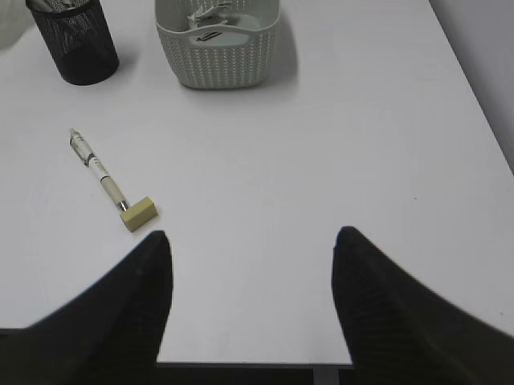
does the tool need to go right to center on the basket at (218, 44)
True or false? False.
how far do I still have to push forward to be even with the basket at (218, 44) 36.1 cm.
